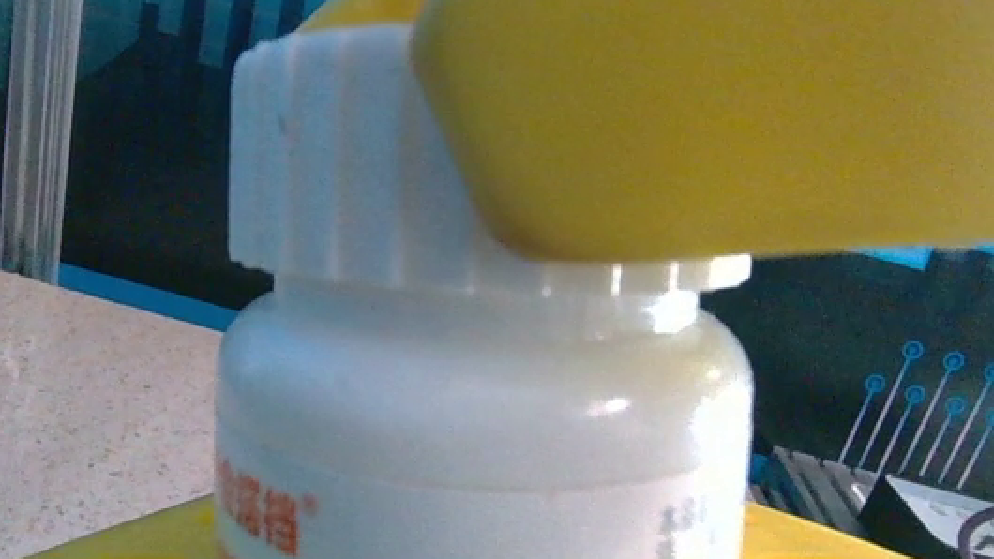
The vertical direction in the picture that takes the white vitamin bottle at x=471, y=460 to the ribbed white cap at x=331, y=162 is up.
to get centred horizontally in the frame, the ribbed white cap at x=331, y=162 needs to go right.
